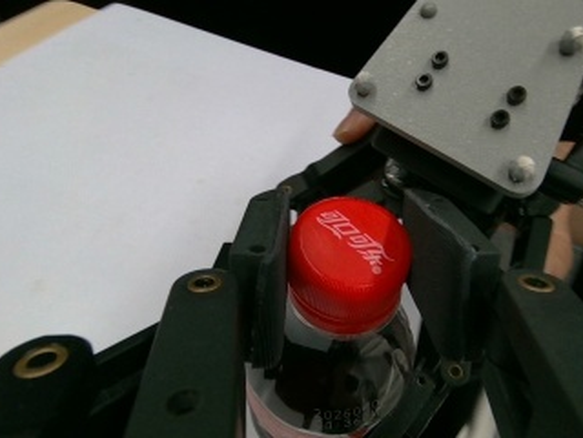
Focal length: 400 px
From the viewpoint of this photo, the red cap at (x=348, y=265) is 8.9 centimetres away.
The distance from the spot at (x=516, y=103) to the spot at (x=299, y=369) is 9.8 centimetres.
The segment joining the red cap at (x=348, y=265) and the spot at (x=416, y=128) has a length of 5.5 centimetres.
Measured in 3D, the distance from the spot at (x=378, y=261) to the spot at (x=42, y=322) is 28.8 centimetres.
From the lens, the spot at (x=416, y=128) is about 11.9 centimetres away.
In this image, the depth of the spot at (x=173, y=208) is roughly 36.3 centimetres.
